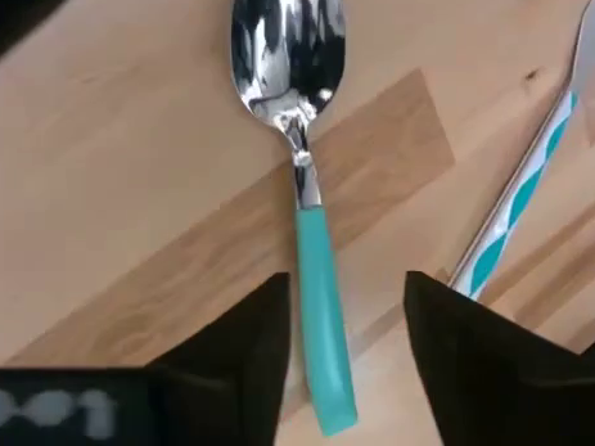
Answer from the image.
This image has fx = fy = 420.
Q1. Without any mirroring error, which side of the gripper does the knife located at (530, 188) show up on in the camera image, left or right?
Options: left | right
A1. right

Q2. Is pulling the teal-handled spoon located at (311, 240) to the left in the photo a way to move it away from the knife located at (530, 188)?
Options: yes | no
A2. yes

